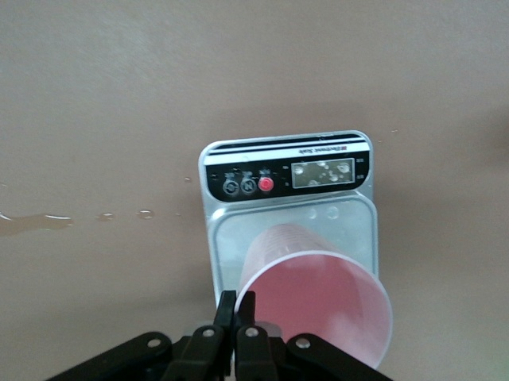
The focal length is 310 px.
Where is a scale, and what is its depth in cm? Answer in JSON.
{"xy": [308, 180], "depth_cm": 26.3}
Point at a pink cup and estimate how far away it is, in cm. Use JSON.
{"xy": [312, 289], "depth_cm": 22.0}
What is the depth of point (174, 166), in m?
0.27
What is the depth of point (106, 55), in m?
0.24
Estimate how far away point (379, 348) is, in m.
0.16
